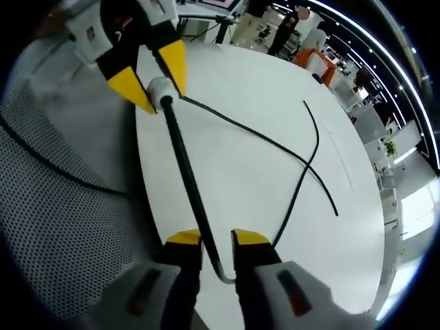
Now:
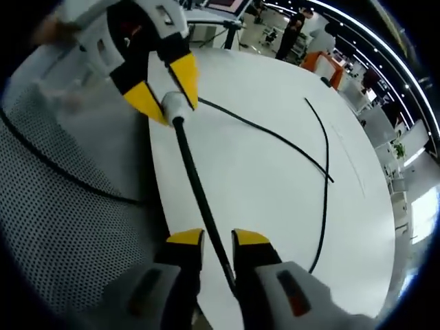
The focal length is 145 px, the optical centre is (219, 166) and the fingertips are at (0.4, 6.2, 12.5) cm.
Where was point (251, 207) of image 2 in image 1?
[238, 203]
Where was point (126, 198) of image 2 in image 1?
[114, 190]
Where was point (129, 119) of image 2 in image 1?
[116, 114]
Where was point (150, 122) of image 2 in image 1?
[136, 112]
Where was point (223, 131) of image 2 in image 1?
[211, 131]
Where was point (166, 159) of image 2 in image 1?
[151, 150]
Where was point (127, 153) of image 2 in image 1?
[114, 146]
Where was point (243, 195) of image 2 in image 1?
[229, 191]
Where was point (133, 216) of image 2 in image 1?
[120, 209]
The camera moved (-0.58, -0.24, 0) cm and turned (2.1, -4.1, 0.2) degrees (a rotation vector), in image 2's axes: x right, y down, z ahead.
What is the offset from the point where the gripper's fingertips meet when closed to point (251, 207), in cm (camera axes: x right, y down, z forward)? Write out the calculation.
Match in image 1: (238, 203)
Lens distortion: small
Without the rotation = (238, 203) rotated by (-2.1, 4.1, -0.2) degrees = (249, 209)
Shift in x = 249 - 251 = -2 px, too small to triangulate
Estimated depth ≈ 21.2 cm
Right of the camera ≈ 4.8 cm
Down from the camera ≈ 6.3 cm
Offset = (right, down, depth) - fingertips = (4.8, 6.3, 21.2) - (0.4, 6.2, 12.5) = (4.4, 0.1, 8.7) cm
Between the fingers? no
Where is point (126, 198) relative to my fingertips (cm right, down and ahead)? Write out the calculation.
Match in image 1: (114, 190)
Lens distortion: too large to triangulate
Estimated depth ≈ 16.9 cm
Right of the camera ≈ -12.9 cm
Down from the camera ≈ 4.4 cm
Offset = (right, down, depth) - fingertips = (-12.9, 4.4, 16.9) - (0.4, 6.2, 12.5) = (-13.3, -1.8, 4.4) cm
Between the fingers? no
